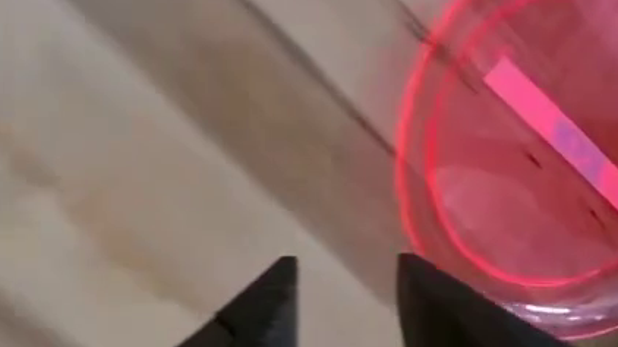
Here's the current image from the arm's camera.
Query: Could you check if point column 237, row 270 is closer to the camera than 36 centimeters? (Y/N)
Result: Y
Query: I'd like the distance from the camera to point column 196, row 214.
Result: 16.6 centimeters
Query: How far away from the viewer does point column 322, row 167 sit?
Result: 17.2 centimeters
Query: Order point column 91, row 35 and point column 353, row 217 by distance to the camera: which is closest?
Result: point column 91, row 35
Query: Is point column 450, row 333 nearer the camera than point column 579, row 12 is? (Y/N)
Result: Y
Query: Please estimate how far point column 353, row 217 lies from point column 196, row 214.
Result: 5.7 centimeters
